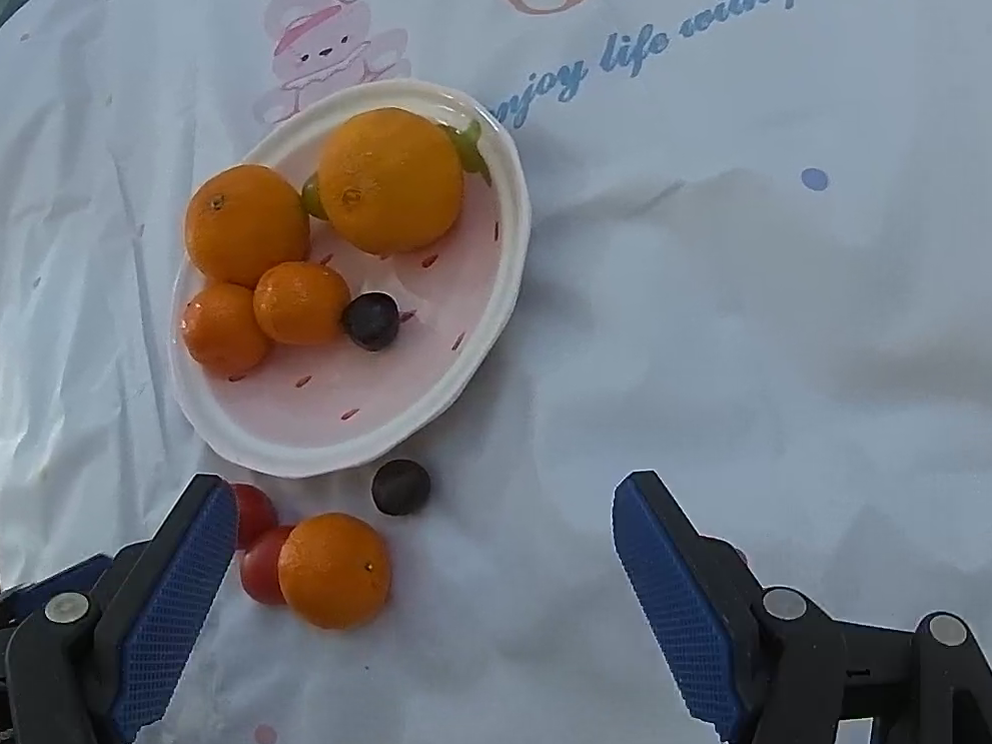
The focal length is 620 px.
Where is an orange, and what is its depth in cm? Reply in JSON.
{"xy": [246, 222], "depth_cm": 27.7}
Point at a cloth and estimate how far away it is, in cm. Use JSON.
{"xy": [880, 114], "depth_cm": 17.3}
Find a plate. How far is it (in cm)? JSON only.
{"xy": [329, 408], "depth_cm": 27.0}
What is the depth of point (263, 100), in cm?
36.9
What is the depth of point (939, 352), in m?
0.143
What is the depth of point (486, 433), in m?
0.224
